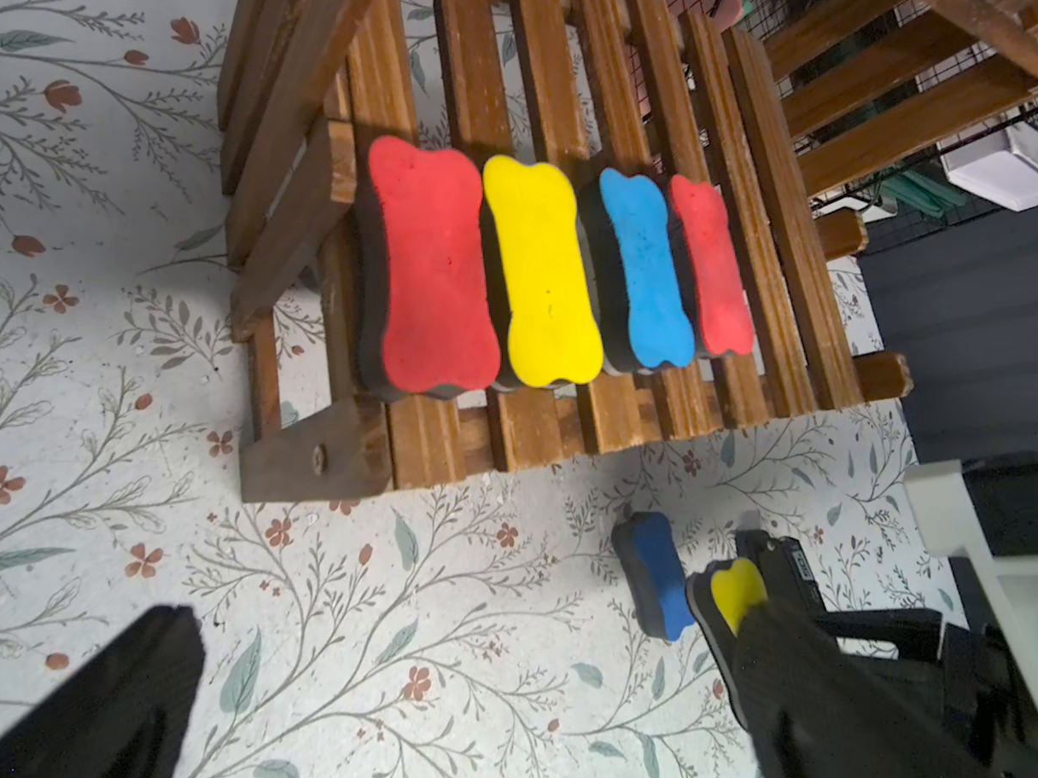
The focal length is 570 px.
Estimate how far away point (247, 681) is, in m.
0.254
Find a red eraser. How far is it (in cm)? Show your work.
Pixel: (713, 288)
Opposite edges: (689, 181), (728, 352)
Size in the image = √((728 − 689)² + (352 − 181)²) = 175 px
Physical size ≈ 6.5 cm
Depth = focal length × physical size ÷ size in the image = 570 × 6.5 ÷ 175 = 21.2 cm
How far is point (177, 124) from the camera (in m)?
0.302
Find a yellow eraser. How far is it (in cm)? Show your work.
Pixel: (554, 341)
Opposite edges: (528, 165), (559, 380)
Size in the image = √((559 − 528)² + (380 − 165)²) = 217 px
Physical size ≈ 6.7 cm
Depth = focal length × physical size ÷ size in the image = 570 × 6.7 ÷ 217 = 17.6 cm
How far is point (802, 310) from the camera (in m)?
0.296
